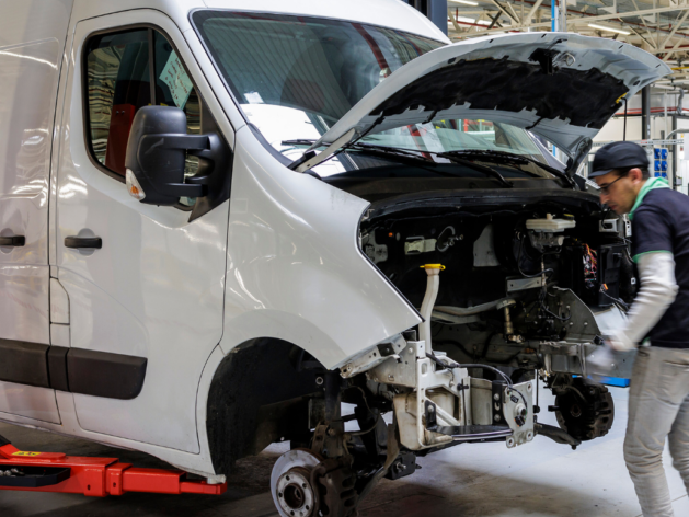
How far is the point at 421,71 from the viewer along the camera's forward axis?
310 centimetres

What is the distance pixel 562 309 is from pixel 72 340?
6.65 ft

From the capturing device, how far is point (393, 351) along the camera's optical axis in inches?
124

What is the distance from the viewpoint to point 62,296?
3982 mm

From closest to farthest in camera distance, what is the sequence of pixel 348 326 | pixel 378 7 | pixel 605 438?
pixel 348 326
pixel 378 7
pixel 605 438

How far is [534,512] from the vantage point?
4.46 metres

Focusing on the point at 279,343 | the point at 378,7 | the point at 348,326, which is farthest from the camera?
the point at 378,7

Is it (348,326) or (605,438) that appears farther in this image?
(605,438)

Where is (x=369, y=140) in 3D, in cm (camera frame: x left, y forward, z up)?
(-10, 373, 45)

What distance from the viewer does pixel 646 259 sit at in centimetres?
343

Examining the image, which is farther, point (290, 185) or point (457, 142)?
point (457, 142)

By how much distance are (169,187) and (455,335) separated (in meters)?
1.50

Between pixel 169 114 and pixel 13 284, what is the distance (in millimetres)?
1441

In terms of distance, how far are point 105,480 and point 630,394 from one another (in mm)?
2070

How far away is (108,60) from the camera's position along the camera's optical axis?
3.89 meters

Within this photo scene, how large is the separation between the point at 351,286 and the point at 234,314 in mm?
511

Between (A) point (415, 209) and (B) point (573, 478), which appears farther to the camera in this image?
(B) point (573, 478)

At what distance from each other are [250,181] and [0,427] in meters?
3.84

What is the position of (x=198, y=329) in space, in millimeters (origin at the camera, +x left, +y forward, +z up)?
(528, 3528, -255)

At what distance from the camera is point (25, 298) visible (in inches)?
163

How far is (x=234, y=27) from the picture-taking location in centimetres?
373

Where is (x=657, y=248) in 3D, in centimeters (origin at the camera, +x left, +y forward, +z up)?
(-110, 341, 4)

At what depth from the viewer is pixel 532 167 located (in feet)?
13.4
